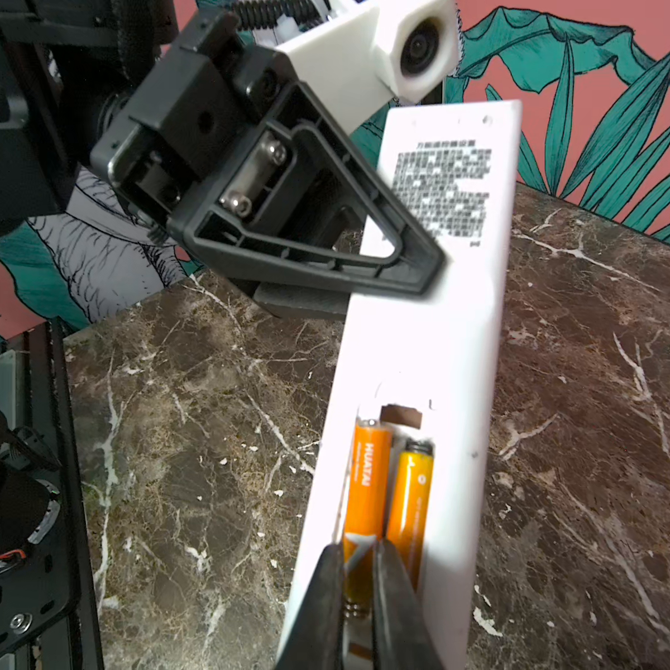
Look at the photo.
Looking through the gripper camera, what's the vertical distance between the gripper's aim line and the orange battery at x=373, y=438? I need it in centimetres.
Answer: Nudge it 2.2 centimeters up.
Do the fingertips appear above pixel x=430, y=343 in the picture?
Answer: No.
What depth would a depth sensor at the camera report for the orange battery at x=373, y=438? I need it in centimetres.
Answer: That's 10.0 centimeters.
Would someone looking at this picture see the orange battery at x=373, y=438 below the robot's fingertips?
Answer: No.
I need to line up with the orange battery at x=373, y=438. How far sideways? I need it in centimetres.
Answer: Close to 0.6 centimeters right.
